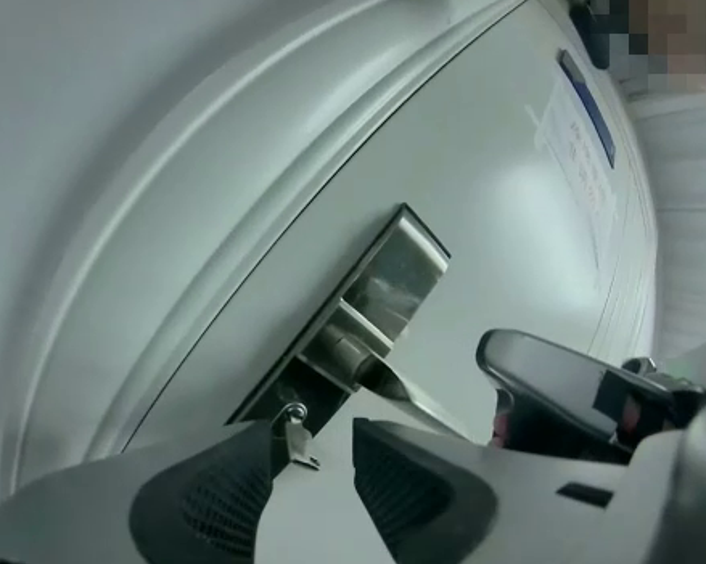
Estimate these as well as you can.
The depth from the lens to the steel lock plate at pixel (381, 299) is 8 in.
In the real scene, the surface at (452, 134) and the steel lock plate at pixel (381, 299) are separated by 7 in, point to point.
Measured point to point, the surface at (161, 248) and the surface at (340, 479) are 11 in apart.
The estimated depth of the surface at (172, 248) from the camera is 5 in.
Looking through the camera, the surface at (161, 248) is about 5 in away.
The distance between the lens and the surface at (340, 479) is 8 in.
